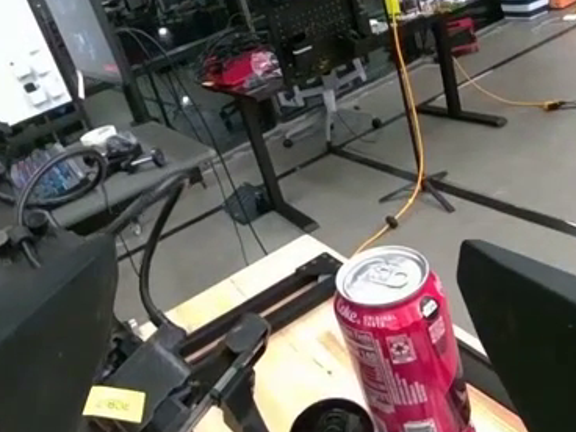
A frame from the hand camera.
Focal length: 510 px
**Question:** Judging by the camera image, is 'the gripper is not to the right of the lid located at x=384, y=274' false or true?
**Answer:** True.

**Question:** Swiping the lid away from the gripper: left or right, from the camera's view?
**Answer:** Right.

